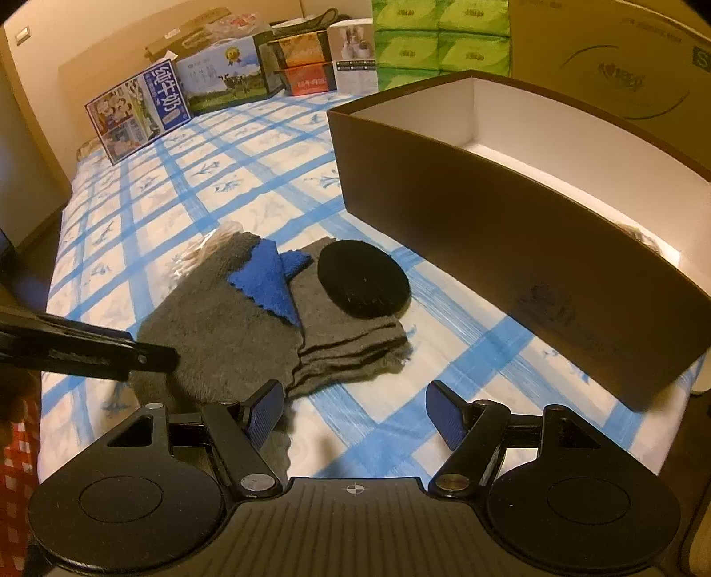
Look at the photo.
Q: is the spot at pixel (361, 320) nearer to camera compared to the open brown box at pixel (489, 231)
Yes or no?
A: No
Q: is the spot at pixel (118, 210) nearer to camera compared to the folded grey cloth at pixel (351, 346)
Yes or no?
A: No
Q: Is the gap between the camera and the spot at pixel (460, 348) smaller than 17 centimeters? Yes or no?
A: No
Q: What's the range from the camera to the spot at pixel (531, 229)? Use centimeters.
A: That's 17.9 centimeters.
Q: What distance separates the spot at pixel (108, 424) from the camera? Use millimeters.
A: 226 millimeters, roughly.
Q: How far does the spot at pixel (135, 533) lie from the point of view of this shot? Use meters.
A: Maybe 0.036 meters.
